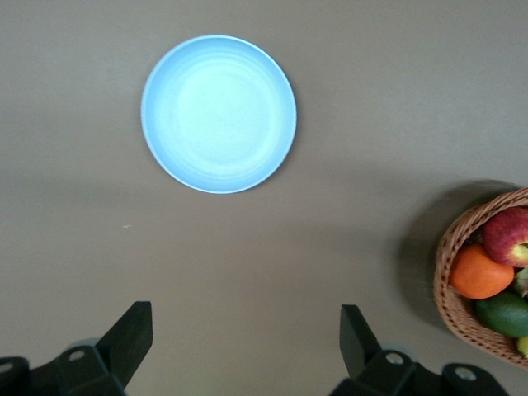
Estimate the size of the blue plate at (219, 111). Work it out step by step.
Real span ≈ 19.7 cm
Edges: (218, 35), (218, 192)
Apparent span = 192 - 35 = 157 px
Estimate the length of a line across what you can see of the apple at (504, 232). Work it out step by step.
Real span ≈ 6.7 cm
Edges: (504, 209), (504, 264)
Apparent span = 264 - 209 = 55 px
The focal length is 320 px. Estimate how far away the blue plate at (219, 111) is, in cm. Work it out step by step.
Distance = focal length × real span / apparent span = 320 × 19.7 / 157 = 40.2 cm
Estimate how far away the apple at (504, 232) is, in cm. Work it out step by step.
Distance = focal length × real span / apparent span = 320 × 6.7 / 55 = 39.0 cm
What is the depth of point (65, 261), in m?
0.48
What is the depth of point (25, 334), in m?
0.52
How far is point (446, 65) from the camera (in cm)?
41.8
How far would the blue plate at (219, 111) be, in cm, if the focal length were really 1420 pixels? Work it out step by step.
Distance = focal length × real span / apparent span = 1420 × 19.7 / 157 = 178.2 cm
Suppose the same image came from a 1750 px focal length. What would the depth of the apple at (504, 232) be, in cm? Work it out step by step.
Distance = focal length × real span / apparent span = 1750 × 6.7 / 55 = 213.2 cm
